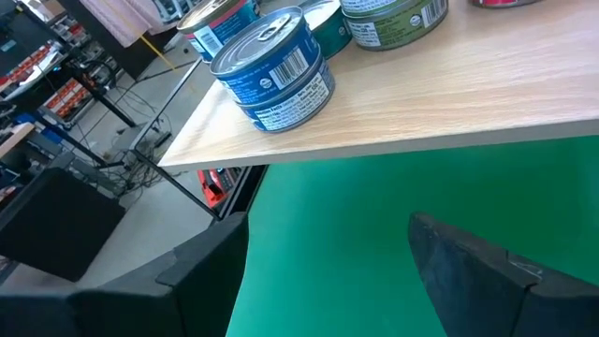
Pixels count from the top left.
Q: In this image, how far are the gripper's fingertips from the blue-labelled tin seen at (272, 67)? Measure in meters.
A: 0.141
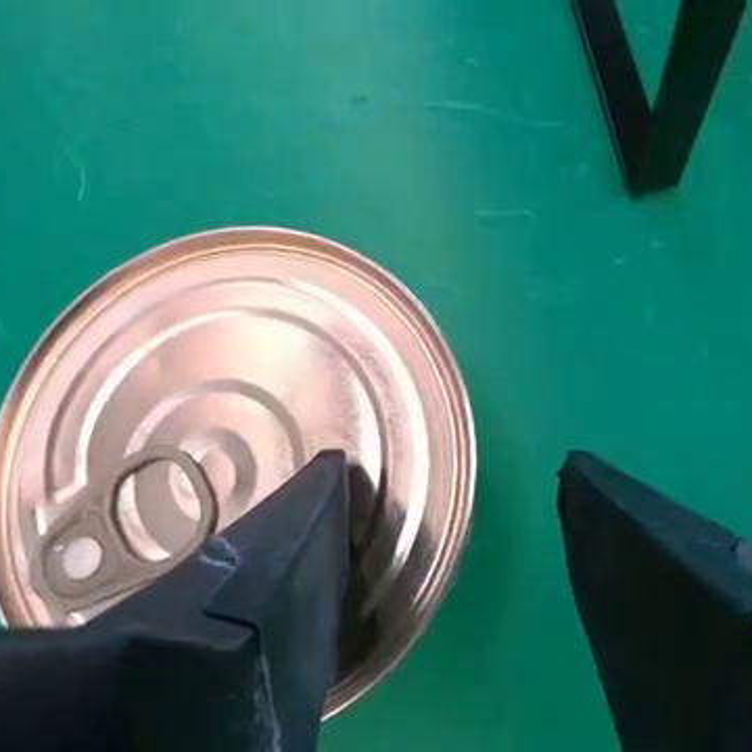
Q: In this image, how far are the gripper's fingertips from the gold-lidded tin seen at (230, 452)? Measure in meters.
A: 0.042
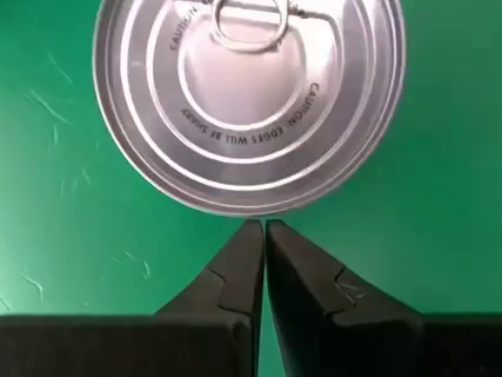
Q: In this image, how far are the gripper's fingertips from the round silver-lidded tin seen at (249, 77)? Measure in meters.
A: 0.047
